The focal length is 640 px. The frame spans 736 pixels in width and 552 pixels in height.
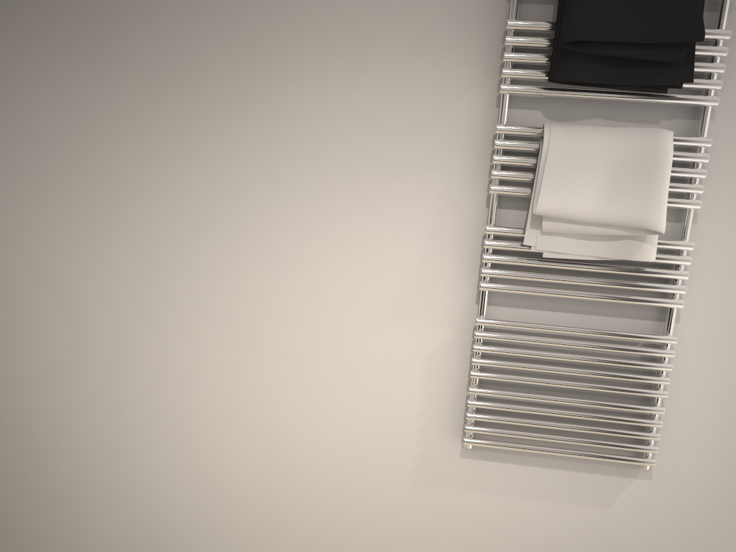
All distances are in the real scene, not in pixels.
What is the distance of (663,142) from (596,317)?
442mm

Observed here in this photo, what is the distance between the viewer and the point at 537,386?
161 cm

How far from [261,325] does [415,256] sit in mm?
444

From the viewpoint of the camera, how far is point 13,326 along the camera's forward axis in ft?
5.77

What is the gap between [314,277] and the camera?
163 centimetres

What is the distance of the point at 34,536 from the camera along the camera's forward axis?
74.5 inches

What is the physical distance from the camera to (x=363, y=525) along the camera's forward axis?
1.75 meters

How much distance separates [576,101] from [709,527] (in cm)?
113

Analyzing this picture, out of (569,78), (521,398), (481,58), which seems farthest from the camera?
(521,398)

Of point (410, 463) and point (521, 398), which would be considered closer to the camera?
point (521, 398)

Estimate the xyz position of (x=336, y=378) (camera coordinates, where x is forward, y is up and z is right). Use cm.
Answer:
(167, -32, -8)

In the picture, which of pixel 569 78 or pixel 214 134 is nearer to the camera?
pixel 569 78

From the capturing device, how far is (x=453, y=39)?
147 cm

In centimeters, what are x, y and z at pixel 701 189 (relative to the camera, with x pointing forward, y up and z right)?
(143, 15, 75)

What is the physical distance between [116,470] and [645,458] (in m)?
1.43

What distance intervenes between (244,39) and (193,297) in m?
0.66

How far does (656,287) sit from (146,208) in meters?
1.27

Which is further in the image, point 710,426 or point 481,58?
point 710,426

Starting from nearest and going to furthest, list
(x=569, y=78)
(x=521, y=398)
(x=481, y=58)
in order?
(x=569, y=78) → (x=481, y=58) → (x=521, y=398)

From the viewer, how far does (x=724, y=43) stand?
140 centimetres

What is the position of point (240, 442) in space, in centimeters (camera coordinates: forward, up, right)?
(175, -51, -35)

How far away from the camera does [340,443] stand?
1.71 m

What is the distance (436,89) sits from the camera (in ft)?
4.91
